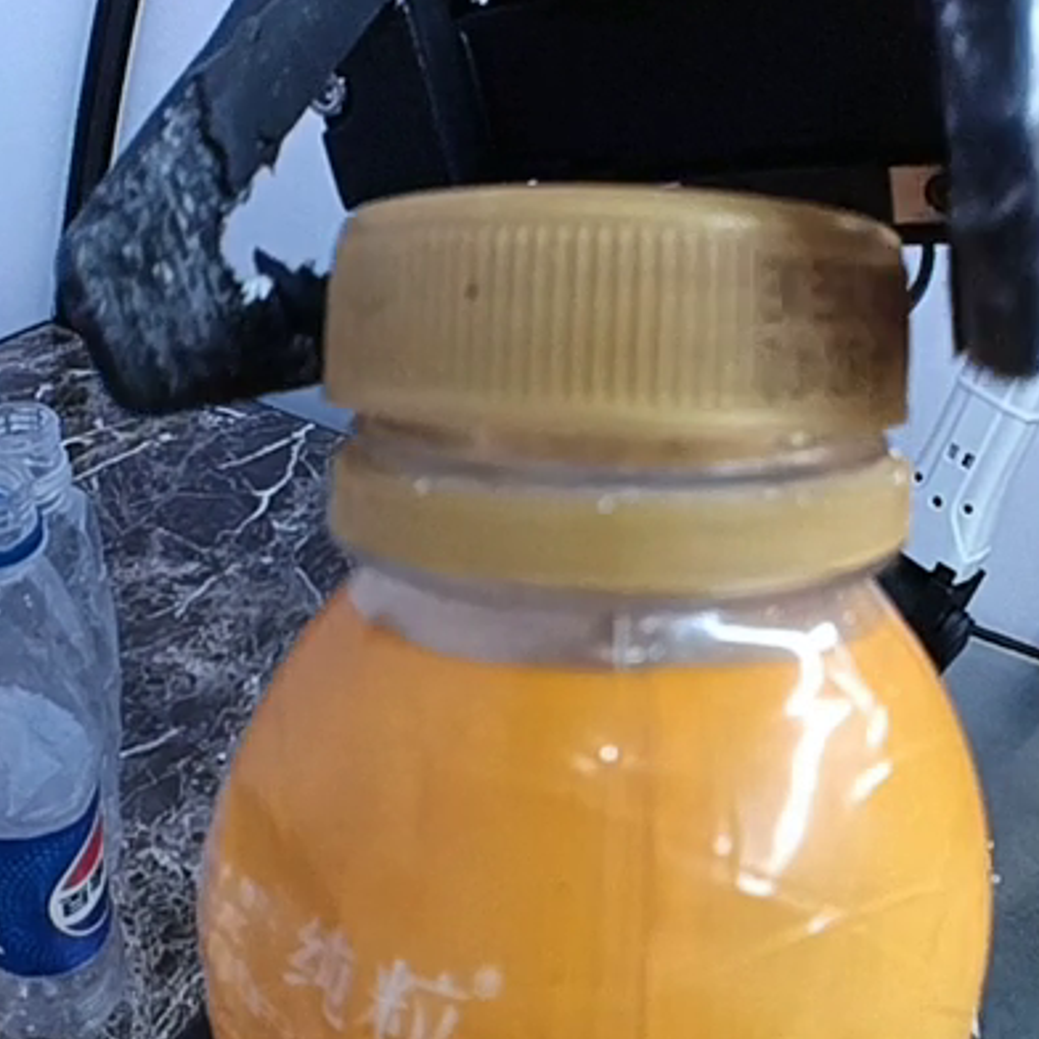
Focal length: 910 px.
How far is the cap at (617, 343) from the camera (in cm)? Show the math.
True span ≈ 2.2 cm
Edge pixels: (617, 189), (617, 589)
Apparent span = 589 - 189 = 400 px
Depth = focal length × true span / apparent span = 910 × 2.2 / 400 = 5.0 cm
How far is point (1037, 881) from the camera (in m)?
0.488
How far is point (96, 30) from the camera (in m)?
0.692
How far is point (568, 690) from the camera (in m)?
0.052
